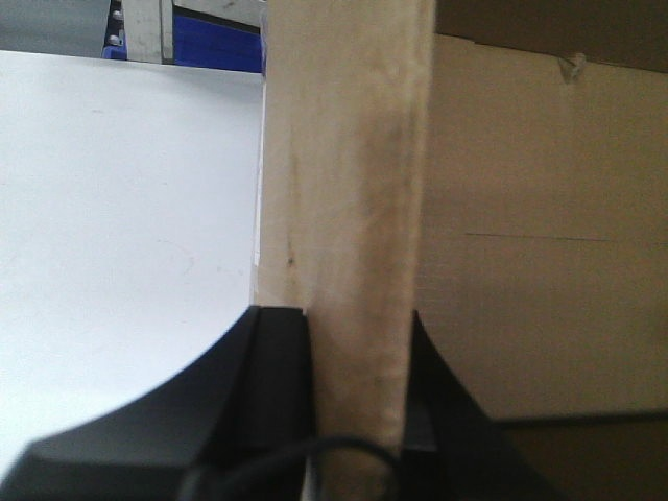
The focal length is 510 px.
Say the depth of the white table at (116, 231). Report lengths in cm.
57.8
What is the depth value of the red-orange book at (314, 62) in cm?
not visible
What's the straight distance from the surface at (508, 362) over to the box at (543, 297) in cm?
5.0
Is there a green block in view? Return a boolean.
false
